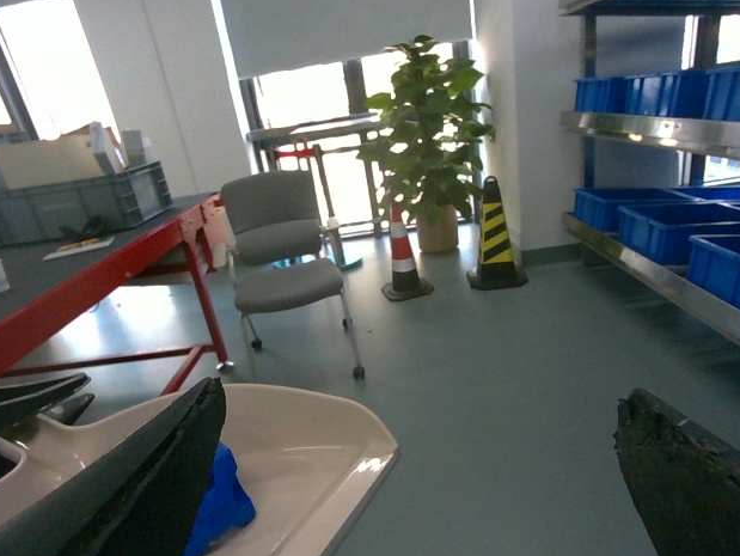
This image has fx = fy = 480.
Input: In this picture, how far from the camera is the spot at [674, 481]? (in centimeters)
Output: 7.9 cm
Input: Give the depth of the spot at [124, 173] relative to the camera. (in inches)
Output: 77.6 in
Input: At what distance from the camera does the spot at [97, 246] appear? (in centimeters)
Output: 173.4 cm
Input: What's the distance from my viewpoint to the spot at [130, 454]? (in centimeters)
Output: 7.5 cm
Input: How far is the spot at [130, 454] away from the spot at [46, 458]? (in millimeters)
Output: 287 mm
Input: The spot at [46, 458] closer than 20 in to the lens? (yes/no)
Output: Yes
